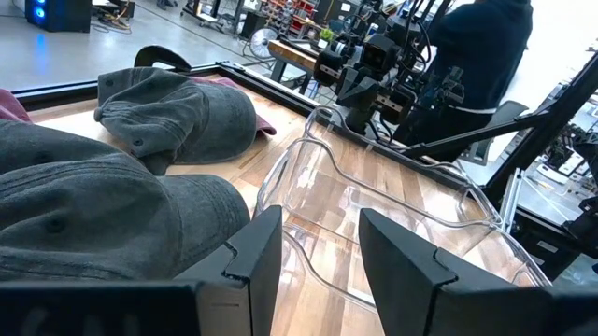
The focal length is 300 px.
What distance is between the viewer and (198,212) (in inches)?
10.32

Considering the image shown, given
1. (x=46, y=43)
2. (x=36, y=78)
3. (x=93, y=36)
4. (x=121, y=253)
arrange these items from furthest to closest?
(x=93, y=36), (x=46, y=43), (x=36, y=78), (x=121, y=253)

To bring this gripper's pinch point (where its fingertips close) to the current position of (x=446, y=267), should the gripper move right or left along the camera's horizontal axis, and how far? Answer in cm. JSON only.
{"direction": "right", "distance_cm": 2.1}

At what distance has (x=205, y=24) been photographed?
15.613ft

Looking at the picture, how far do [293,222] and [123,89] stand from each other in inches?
11.68

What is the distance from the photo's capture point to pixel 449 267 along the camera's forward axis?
6.4 cm

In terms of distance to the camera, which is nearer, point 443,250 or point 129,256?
point 443,250

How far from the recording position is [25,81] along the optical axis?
2.093 metres

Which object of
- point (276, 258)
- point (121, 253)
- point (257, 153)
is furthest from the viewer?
point (257, 153)

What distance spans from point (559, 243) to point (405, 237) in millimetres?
1008

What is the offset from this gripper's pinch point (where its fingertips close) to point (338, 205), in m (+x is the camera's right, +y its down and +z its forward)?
(0.046, 0.034, 0.345)

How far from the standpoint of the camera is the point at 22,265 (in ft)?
0.562

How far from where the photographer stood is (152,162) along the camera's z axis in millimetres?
354

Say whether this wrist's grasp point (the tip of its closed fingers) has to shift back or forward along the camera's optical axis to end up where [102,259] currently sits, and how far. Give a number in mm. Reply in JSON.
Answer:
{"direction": "forward", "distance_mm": 82}

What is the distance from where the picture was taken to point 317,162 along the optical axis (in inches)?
21.75

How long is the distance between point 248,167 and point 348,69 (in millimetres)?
250

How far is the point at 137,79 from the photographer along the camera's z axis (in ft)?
1.352

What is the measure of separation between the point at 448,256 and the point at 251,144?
42.3cm

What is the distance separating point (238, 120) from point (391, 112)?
0.884ft

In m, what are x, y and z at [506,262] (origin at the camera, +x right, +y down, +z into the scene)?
(0.337, 0.151, 0.490)

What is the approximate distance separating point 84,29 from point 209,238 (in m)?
4.087

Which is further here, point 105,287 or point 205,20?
point 205,20

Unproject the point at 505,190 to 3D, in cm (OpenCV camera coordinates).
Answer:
(50.6, 5.1, 74.4)

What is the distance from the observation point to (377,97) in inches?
21.39

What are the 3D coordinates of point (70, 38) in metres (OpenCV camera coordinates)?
(-2.351, -1.344, 3.049)

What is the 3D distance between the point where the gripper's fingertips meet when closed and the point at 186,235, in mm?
169

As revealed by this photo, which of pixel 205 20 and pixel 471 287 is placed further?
pixel 205 20
